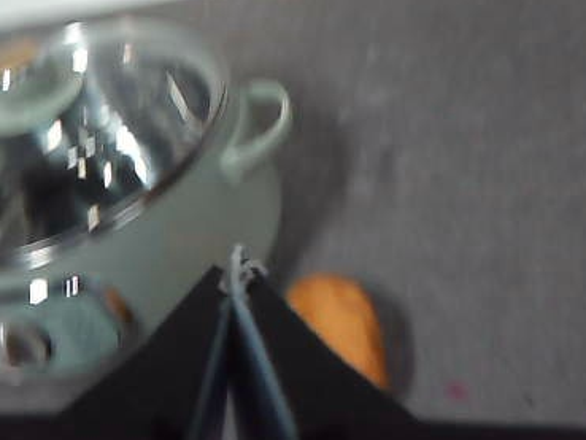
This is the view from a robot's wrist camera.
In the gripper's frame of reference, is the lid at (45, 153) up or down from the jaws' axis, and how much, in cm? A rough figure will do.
down: 13cm
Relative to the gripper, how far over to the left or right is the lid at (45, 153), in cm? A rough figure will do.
left: 14cm
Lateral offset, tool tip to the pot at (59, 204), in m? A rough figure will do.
left: 0.14m
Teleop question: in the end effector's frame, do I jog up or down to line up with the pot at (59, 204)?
down
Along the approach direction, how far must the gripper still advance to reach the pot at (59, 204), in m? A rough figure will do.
0.38m
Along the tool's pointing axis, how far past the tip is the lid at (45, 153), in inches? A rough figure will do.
15in
